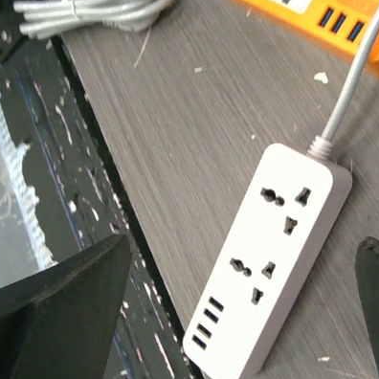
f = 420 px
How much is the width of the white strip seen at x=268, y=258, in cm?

5.6 centimetres wide.

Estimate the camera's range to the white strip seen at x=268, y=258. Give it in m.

0.249 metres, roughly.

